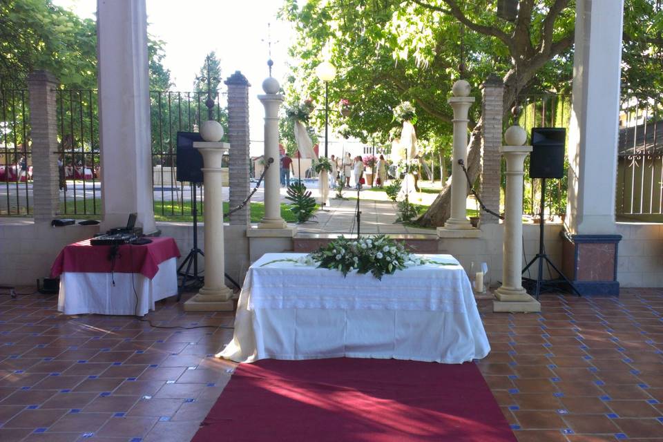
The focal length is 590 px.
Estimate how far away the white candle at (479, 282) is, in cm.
692.6
